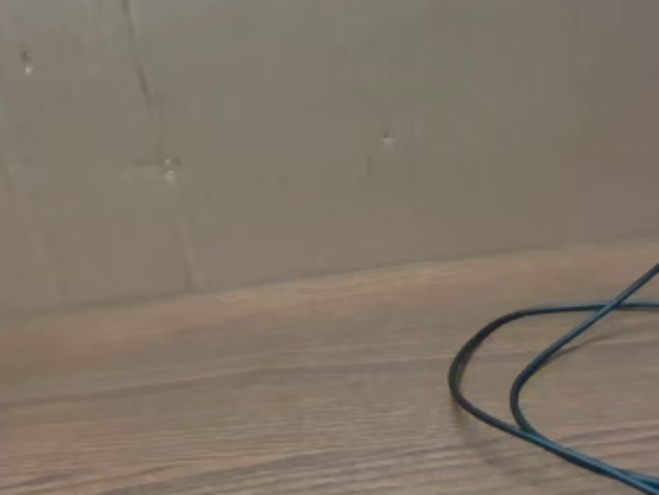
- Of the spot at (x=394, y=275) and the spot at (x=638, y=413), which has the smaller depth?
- The spot at (x=638, y=413)
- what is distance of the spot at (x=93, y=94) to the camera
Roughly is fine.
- 60cm
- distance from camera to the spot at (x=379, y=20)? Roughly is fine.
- 57cm
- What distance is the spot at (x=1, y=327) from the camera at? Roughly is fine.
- 65cm
